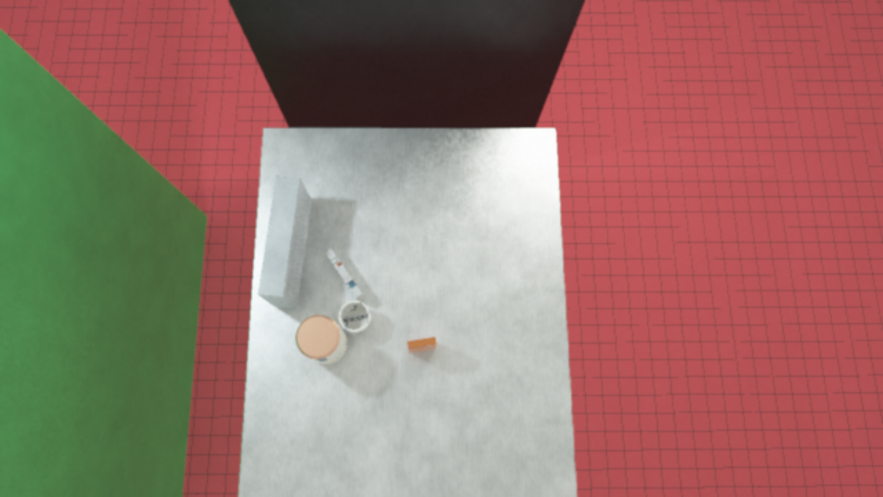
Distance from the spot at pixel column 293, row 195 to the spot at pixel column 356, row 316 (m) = 0.25
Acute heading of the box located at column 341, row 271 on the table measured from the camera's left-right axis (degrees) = 54
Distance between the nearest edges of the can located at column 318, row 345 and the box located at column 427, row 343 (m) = 0.11
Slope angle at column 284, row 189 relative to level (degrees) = 0
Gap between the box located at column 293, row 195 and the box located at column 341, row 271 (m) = 0.04
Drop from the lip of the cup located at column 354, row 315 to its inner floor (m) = 0.04
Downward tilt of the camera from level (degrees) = 75
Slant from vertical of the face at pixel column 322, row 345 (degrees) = 89
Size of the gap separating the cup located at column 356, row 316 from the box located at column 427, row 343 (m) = 0.08
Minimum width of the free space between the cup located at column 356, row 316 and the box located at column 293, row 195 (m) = 0.09
